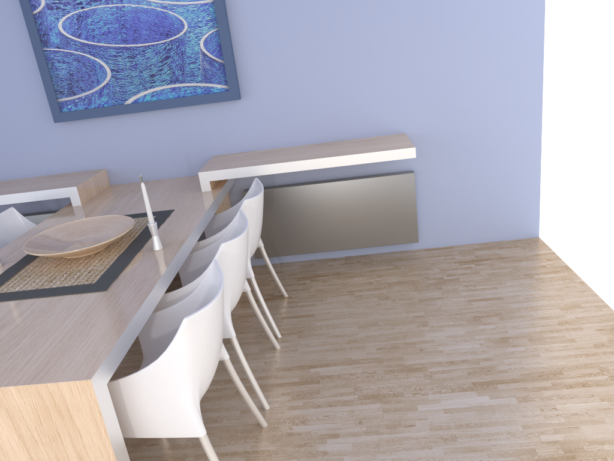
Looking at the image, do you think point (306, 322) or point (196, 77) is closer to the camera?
point (306, 322)

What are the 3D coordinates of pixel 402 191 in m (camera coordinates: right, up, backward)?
(0.64, 0.26, -3.58)

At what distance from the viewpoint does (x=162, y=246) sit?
241cm

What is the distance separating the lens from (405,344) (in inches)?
106

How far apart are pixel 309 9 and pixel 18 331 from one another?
8.07 feet

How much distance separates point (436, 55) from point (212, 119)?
1499 mm

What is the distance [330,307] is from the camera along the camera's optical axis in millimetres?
3171

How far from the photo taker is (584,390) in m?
2.22

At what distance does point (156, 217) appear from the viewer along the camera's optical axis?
112 inches

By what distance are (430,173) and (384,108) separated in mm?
548

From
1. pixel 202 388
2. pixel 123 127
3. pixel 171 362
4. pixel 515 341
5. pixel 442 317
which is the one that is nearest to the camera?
pixel 171 362

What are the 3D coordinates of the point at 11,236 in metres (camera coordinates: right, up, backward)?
(-1.75, -0.04, -3.15)

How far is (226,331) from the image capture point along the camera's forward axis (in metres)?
2.26

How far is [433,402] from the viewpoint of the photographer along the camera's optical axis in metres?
2.27

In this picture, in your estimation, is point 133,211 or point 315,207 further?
point 315,207

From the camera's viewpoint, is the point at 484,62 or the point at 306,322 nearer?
the point at 306,322

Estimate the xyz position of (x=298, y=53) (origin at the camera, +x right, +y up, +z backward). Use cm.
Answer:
(-6, 112, -337)

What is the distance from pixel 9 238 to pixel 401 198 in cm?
245

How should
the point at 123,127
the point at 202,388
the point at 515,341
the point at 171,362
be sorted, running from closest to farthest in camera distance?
the point at 171,362 → the point at 202,388 → the point at 515,341 → the point at 123,127

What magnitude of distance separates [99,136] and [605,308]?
3.26 m

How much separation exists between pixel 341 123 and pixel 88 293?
2.06 meters

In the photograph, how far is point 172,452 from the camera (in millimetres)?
2185

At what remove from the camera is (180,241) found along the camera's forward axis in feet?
8.04
